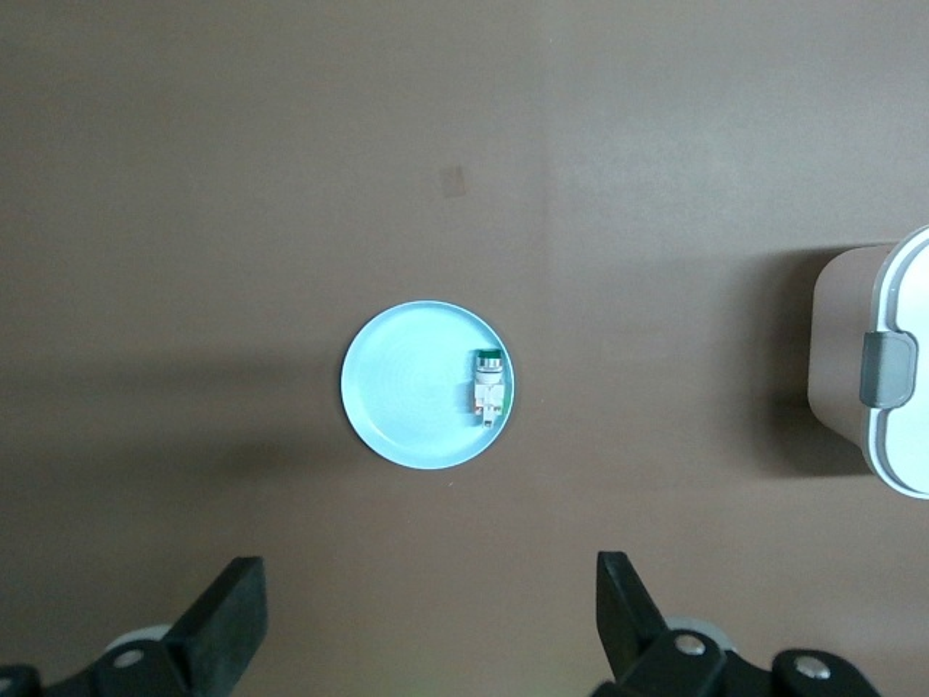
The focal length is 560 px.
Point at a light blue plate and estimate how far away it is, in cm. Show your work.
Position in the image: (408, 369)
Opposite edges: (341, 384), (514, 384)
Size in pixels = 514 − 341 = 173 px
True size ≈ 18.6 cm
Depth = focal length × true size / size in pixels = 560 × 18.6 / 173 = 60.2 cm
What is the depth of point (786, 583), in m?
0.66
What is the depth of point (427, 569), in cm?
65.6
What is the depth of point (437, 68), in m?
0.56
